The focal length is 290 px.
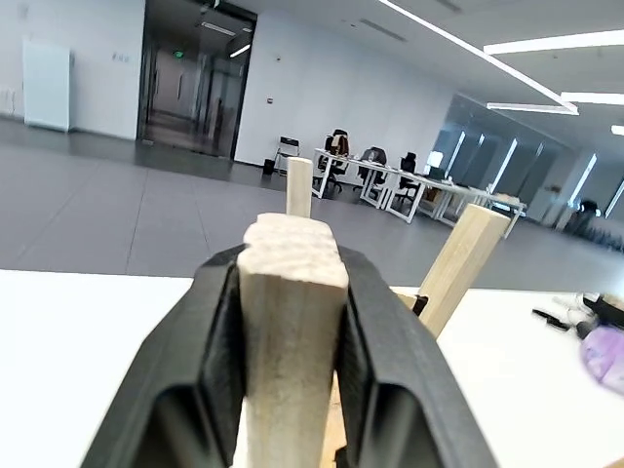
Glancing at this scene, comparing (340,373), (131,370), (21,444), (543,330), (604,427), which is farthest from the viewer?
(543,330)

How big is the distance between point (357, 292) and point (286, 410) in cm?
3.8

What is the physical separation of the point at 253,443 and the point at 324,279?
0.176 feet

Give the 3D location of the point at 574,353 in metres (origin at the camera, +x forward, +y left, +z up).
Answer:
(0.624, -0.565, -0.231)

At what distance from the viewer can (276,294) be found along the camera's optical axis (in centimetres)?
6.4

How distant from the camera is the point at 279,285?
0.063m

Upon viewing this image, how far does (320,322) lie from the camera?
0.066 meters

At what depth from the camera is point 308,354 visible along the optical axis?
0.233 ft

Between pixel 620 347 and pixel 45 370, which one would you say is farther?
pixel 620 347

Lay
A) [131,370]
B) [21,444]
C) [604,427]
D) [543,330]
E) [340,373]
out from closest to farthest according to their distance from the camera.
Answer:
1. [131,370]
2. [340,373]
3. [21,444]
4. [604,427]
5. [543,330]

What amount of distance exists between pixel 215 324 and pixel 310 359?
27 mm

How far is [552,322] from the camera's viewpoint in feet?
2.432

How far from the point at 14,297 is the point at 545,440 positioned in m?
0.659

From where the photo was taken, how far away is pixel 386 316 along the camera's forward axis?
0.191 feet

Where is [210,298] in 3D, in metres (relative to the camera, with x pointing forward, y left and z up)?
(0.062, 0.021, -0.011)

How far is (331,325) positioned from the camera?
2.63 inches

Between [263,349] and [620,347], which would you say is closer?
[263,349]

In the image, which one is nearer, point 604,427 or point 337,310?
point 337,310

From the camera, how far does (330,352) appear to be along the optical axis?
0.233 feet

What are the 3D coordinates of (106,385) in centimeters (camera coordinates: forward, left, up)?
(26.8, 18.3, -12.8)

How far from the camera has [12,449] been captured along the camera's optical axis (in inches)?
7.79

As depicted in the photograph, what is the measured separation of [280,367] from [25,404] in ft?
0.939
